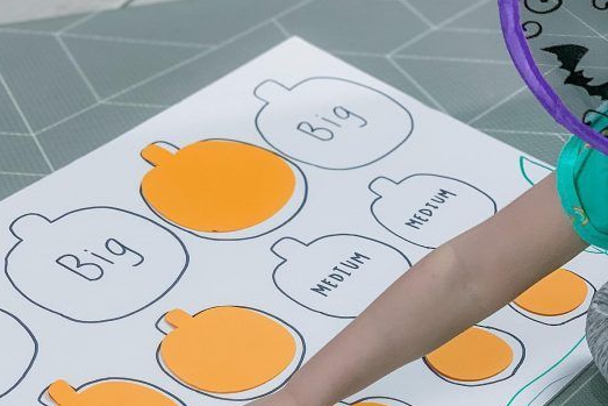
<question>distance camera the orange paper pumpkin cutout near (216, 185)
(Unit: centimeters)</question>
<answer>Depth: 166 centimeters.</answer>
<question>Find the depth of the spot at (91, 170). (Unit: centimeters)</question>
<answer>Approximately 167 centimeters.</answer>
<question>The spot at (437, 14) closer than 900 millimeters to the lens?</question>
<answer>no</answer>
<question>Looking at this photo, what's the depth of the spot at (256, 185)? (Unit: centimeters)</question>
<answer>165 centimeters.</answer>
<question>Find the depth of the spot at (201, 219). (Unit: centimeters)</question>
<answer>Maybe 161 centimeters.</answer>
